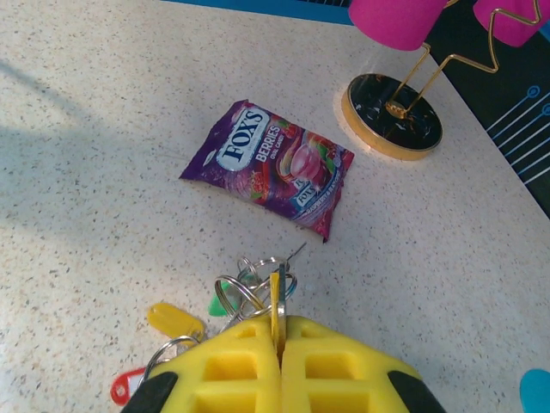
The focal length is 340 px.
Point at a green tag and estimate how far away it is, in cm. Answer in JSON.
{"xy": [216, 304], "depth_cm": 29.1}
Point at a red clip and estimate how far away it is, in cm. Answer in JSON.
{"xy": [128, 385], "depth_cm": 24.2}
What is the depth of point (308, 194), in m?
0.35
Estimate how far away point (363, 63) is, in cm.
57.0
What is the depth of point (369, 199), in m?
0.41
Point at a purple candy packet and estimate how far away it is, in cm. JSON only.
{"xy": [271, 165], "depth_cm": 35.0}
